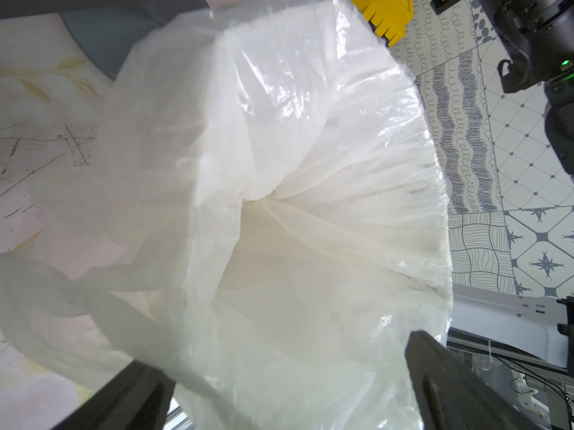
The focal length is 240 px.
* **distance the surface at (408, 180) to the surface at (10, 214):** 0.383 meters.
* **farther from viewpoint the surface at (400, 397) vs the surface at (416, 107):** The surface at (416, 107).
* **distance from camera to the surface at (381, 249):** 0.227 meters.
